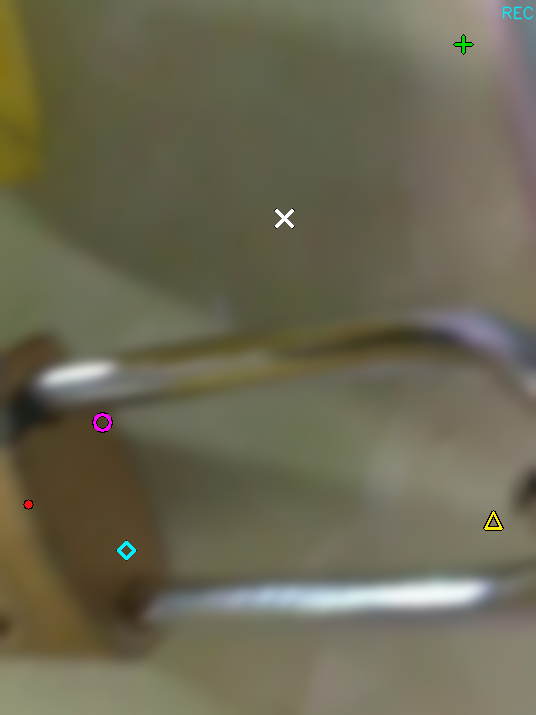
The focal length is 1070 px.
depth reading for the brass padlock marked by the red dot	90 millimeters
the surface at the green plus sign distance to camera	99 millimeters
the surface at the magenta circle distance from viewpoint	95 millimeters
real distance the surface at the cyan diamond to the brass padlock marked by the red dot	10 millimeters
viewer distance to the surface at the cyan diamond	96 millimeters
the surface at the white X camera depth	104 millimeters
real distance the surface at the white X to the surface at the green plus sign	23 millimeters
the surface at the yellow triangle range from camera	113 millimeters
